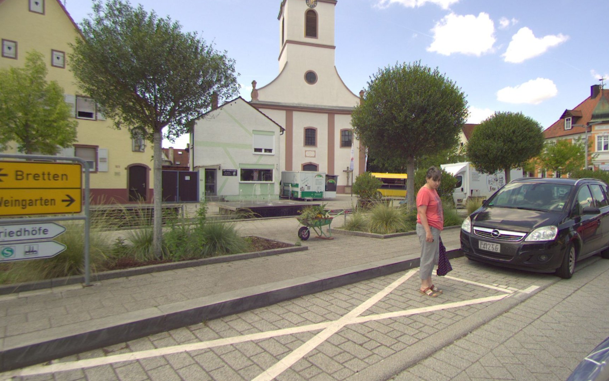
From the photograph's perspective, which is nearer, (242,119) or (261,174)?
(242,119)

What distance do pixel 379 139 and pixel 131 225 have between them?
6.70m

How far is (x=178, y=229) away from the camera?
259 inches

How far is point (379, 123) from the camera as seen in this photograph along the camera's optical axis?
31.2 ft

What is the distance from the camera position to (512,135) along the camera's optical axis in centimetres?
1366

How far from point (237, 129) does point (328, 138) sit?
21.7 meters

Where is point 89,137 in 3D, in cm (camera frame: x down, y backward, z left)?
(-310, -2143, 1289)

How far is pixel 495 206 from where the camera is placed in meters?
6.39

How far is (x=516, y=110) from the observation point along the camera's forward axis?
14.6m

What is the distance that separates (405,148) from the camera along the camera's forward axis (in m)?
10.5

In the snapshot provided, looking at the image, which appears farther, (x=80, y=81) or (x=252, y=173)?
(x=252, y=173)

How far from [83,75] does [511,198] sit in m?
8.26

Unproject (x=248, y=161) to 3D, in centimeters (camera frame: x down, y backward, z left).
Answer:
(-233, -2902, 459)

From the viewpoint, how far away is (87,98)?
5.71 meters

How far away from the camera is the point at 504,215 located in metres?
5.93

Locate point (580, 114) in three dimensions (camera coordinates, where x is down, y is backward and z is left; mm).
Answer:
(-8966, -42355, -33858)

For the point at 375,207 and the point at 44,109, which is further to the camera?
the point at 44,109

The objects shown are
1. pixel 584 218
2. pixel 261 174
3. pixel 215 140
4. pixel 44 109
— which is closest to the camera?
pixel 584 218

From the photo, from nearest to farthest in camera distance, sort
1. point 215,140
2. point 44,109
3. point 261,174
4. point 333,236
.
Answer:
point 333,236 → point 44,109 → point 215,140 → point 261,174

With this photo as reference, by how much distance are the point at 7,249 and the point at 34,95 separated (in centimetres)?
1254

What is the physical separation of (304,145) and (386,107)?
38.6 m

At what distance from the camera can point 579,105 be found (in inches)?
1740

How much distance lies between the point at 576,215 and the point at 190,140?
90.6ft
